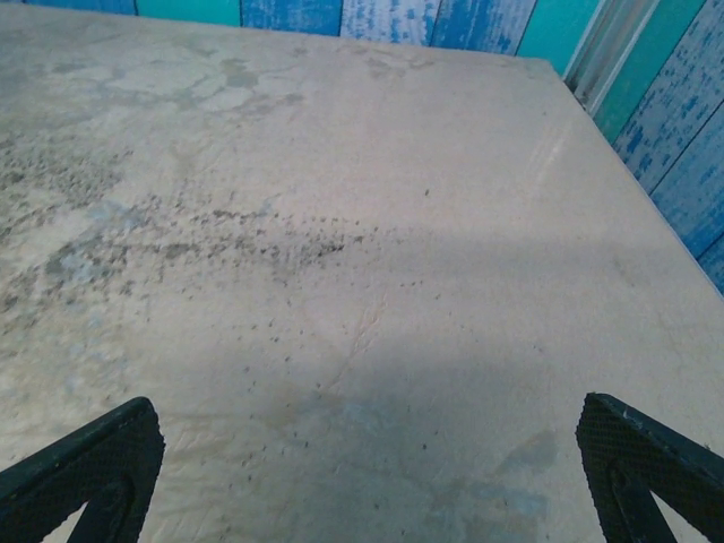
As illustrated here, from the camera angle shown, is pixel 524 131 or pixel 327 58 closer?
pixel 524 131

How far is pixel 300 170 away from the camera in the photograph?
0.292 metres

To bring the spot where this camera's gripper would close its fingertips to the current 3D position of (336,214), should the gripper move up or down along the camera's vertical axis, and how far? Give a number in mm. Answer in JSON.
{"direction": "up", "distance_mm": 66}

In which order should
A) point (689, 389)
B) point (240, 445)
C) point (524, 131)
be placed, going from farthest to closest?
point (524, 131) → point (689, 389) → point (240, 445)

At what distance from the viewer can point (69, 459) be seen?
2.68 inches

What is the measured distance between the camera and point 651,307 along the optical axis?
25.9cm

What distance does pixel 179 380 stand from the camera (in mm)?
191

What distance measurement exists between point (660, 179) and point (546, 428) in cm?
31.5

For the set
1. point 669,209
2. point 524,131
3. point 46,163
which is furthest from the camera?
point 669,209

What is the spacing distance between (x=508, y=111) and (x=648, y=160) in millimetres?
151

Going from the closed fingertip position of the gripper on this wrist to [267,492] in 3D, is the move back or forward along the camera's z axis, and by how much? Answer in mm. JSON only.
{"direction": "forward", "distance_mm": 72}

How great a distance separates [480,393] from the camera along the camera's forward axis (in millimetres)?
208

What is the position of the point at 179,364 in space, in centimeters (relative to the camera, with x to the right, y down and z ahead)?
(-8.1, 4.2, 19.5)

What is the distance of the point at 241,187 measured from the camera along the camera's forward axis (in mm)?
274

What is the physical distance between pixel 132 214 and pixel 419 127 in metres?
0.215

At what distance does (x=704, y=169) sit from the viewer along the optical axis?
0.357 metres

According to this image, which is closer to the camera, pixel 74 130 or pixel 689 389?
pixel 689 389

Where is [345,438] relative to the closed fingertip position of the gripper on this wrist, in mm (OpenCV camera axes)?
(-8, 38, 90)

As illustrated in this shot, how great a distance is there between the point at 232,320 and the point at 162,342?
0.106 ft

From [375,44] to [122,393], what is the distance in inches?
15.05

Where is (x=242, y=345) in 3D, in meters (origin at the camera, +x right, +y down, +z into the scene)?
(-0.055, 0.036, 0.206)

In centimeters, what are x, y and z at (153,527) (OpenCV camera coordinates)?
(-7.4, 9.2, 15.5)

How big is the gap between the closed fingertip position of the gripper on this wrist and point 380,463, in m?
0.097

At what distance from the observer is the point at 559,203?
31.0 centimetres

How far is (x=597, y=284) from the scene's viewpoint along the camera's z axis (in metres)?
0.265

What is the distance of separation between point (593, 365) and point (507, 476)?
8.1 centimetres

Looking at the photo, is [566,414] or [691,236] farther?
[691,236]
